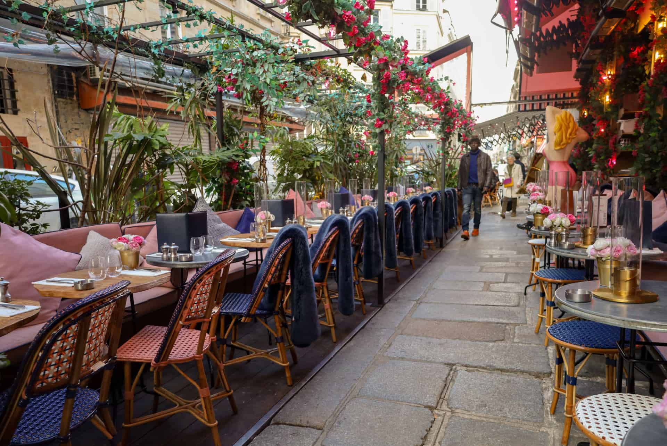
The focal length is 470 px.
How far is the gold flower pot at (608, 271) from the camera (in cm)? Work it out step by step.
Opposite edges: (608, 258), (608, 287)
True size ≈ 11.7 cm
Size in the image = 287 - 258 = 29 px
Distance from the camera = focal length × true size / size in the image = 470 × 11.7 / 29 = 189.6 cm
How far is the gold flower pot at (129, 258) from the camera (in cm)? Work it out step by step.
Opposite edges: (119, 254), (139, 254)
True size ≈ 11.5 cm
Size in the image = 139 - 119 = 20 px
Distance from the camera = focal length × true size / size in the image = 470 × 11.5 / 20 = 270.2 cm
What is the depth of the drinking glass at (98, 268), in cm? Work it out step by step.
Opposite edges: (97, 256), (97, 280)
True size ≈ 12.4 cm
Size in the image = 280 - 256 = 24 px
Distance from the camera = focal length × true size / size in the image = 470 × 12.4 / 24 = 242.8 cm
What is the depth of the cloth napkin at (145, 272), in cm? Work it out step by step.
Opposite edges: (121, 271), (169, 274)
True size ≈ 26.2 cm
Size in the image = √((169 - 121)² + (274 - 271)²) = 48 px
Distance from the camera = focal length × true size / size in the image = 470 × 26.2 / 48 = 256.5 cm
